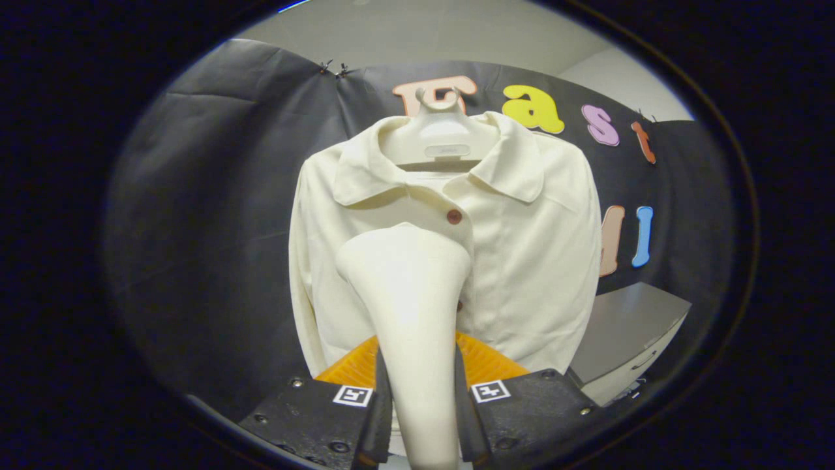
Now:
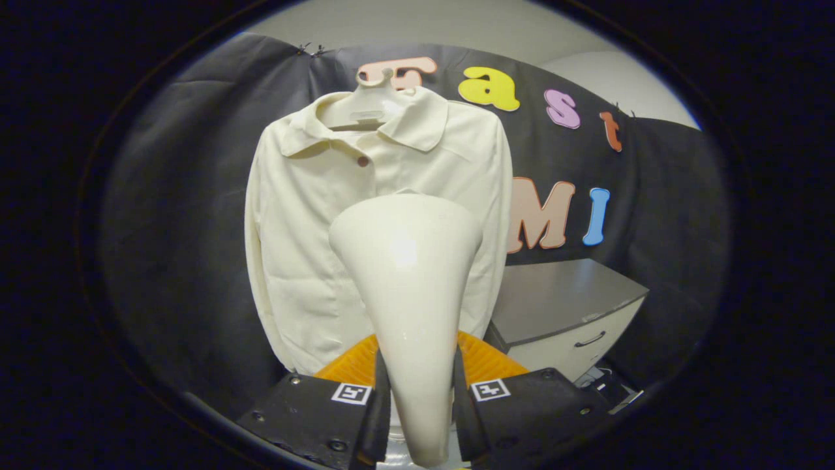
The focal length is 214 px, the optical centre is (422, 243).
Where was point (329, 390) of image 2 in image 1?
on the gripper
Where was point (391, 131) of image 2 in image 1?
[488, 176]
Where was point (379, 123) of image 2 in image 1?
[465, 162]
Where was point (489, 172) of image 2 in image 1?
[589, 223]
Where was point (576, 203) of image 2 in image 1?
[626, 226]
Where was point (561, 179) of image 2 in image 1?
[613, 204]
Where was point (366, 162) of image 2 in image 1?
[460, 217]
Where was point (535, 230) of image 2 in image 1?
hidden
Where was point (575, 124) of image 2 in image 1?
[615, 141]
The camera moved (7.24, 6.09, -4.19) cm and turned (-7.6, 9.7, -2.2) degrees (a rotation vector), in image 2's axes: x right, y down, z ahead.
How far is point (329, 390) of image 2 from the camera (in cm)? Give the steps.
Match in image 1: it moves with the camera, so can't triangulate
Estimated depth ≈ 5.9 cm
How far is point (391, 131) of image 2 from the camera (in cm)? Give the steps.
Match in image 1: (488, 176)
Lens distortion: too large to triangulate
Estimated depth ≈ 22.5 cm
